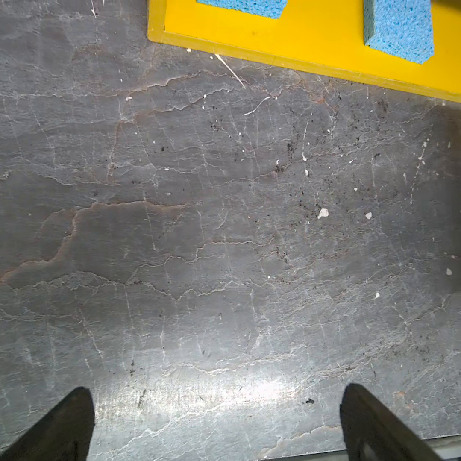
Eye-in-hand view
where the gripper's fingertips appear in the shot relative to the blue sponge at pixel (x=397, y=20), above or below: below
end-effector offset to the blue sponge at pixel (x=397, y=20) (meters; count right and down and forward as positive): 0.176, -0.146, 0.282
